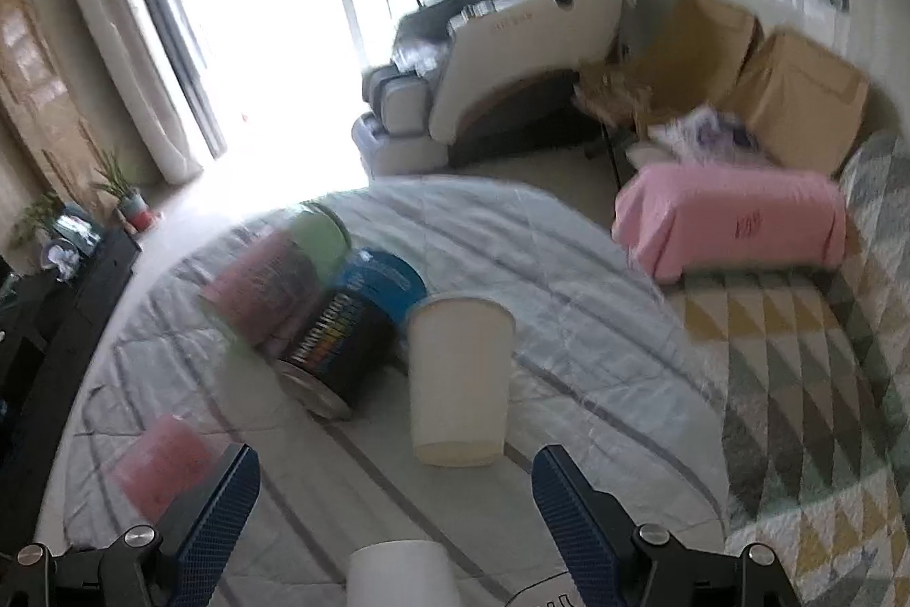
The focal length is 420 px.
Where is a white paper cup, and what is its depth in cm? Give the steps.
Location: (460, 339)
Edges: (409, 378), (509, 384)
Size in the image = sqrt((509 - 409)^2 + (384 - 378)^2) = 100 px
Real size ≈ 5.7 cm
Distance from the camera = focal length * real size / size in the image = 420 * 5.7 / 100 = 23.9 cm
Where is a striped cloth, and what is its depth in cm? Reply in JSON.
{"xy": [605, 380], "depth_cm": 26.2}
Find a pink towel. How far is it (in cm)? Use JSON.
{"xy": [681, 219], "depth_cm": 59.9}
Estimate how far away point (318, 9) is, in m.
2.171
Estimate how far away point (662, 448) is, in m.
0.222
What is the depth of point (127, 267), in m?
1.719
